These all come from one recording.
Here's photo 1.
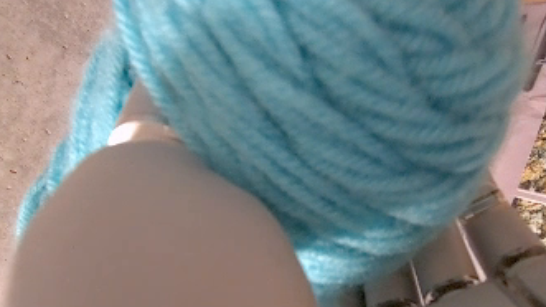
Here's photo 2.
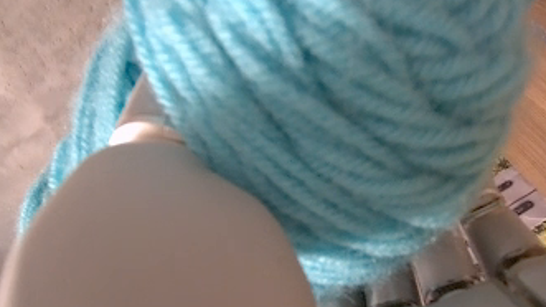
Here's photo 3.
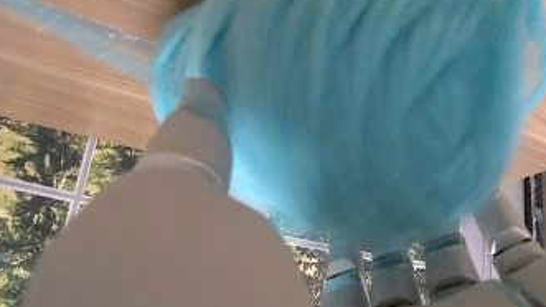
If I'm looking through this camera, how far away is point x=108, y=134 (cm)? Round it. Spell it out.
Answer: Fifty-five centimetres
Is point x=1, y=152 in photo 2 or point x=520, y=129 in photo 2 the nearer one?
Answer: Point x=520, y=129 in photo 2
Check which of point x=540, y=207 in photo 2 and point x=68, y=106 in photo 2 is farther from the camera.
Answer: Point x=68, y=106 in photo 2
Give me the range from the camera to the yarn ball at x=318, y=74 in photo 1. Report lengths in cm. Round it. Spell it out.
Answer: Seven centimetres
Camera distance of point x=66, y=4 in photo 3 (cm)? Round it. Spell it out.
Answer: Thirty-two centimetres
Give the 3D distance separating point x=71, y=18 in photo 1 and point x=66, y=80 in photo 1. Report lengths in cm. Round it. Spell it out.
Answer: Eleven centimetres
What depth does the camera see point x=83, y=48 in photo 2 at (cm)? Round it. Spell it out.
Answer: Ninety-seven centimetres
